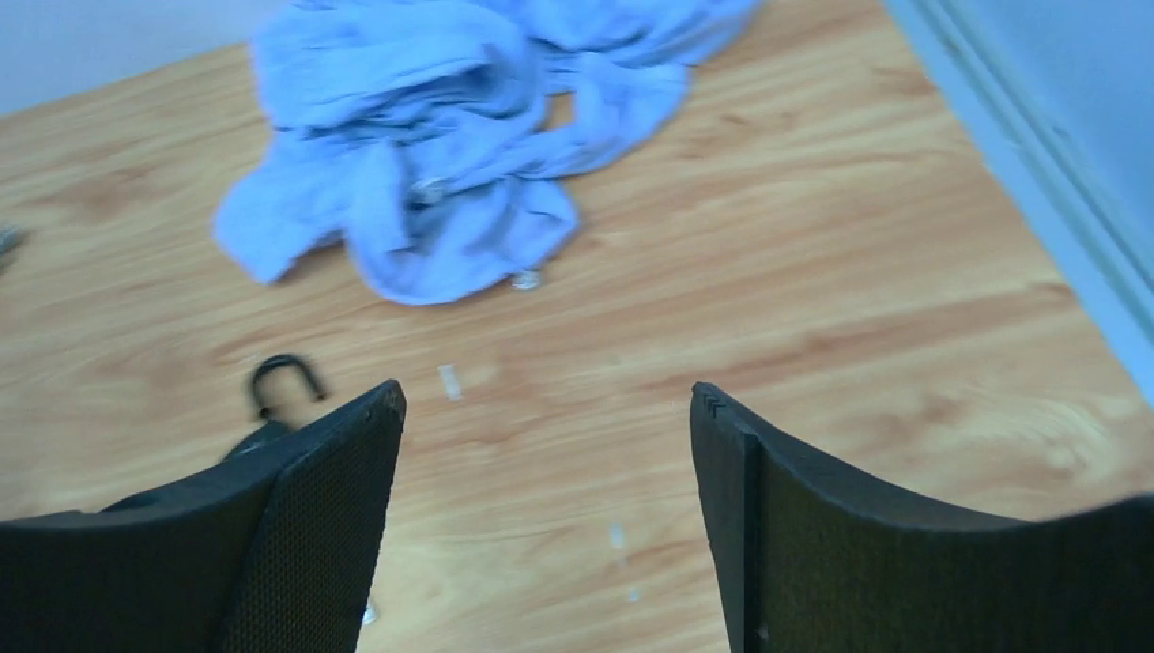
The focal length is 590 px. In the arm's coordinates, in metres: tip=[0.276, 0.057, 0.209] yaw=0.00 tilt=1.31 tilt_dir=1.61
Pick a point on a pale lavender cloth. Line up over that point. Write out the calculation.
Pale lavender cloth: pixel (436, 150)
Where the gripper would land: (623, 510)
Gap right in the image ~ -0.116 m
Gap up in the image ~ 0.235 m
Image right, in the arm's axes = (cos(yaw), sin(yaw)) = (cos(0.00), sin(0.00)) = (1.000, 0.000)
Image up, in the arm's axes = (-sin(yaw), cos(yaw)) = (0.000, 1.000)
Move = gap right * image right + gap up * image up = -0.116 * (1.000, 0.000) + 0.235 * (0.000, 1.000) = (-0.116, 0.235) m
Goal = tip + move = (0.276, 0.057) + (-0.116, 0.235) = (0.160, 0.292) m
Distance to move = sqrt((-0.116)**2 + 0.235**2) = 0.262 m
Lined up before moving (within 0.02 m)? 0.262 >= 0.02, so no
